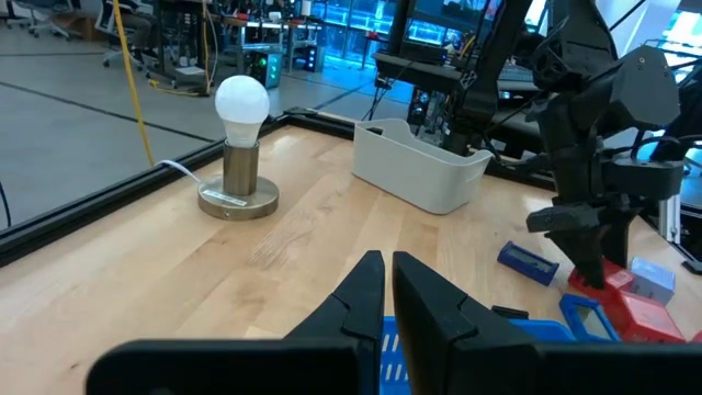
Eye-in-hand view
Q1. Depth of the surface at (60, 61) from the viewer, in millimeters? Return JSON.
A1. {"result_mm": 4183}

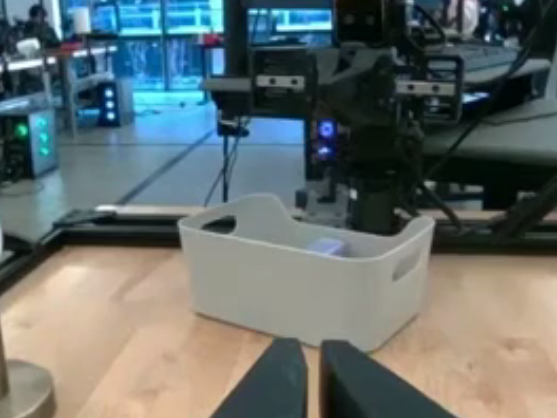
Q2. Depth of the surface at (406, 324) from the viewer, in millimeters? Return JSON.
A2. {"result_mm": 588}

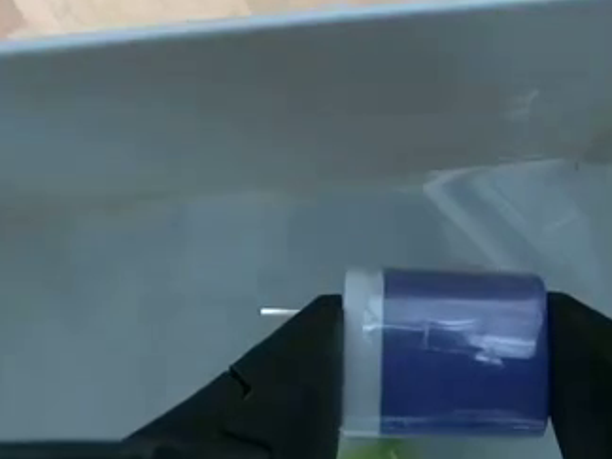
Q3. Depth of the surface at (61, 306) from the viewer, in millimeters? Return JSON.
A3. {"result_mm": 152}

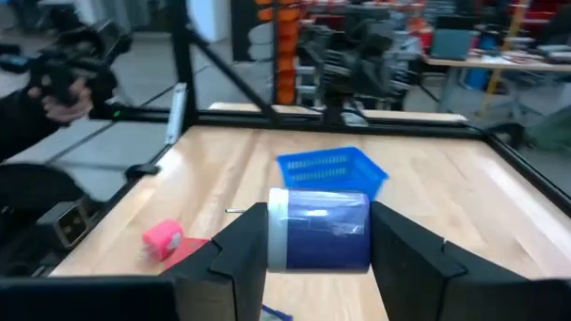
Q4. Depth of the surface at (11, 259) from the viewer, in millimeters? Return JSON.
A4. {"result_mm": 513}

